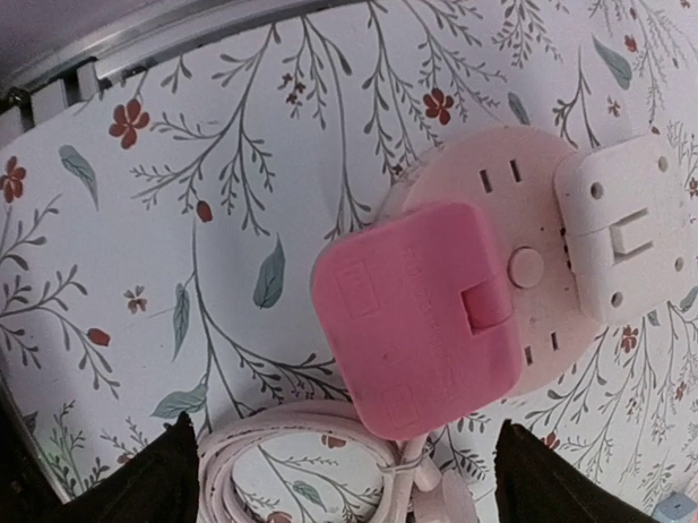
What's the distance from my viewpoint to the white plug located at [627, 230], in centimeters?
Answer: About 11.0cm.
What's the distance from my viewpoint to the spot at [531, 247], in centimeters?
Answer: About 12.4cm.
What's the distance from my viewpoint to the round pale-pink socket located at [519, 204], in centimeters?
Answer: About 12.2cm.
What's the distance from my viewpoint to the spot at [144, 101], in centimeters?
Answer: About 12.7cm.
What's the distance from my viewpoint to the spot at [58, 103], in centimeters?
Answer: About 13.4cm.
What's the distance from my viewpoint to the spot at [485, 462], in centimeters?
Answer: About 16.8cm.
